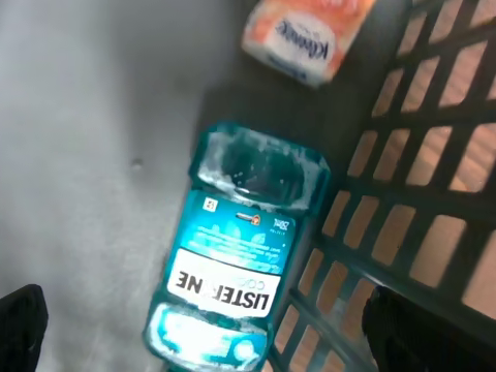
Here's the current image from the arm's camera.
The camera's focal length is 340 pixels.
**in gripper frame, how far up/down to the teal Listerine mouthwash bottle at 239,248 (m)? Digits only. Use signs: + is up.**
-0.038

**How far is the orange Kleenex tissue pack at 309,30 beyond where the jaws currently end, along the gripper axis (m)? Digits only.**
0.137

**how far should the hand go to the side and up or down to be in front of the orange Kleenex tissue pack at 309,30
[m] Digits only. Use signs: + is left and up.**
[-0.060, 0.068]

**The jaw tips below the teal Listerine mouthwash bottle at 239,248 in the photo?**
yes

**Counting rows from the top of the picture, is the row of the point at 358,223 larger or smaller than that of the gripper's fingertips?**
smaller

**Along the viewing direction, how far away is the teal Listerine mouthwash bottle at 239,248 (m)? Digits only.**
0.182

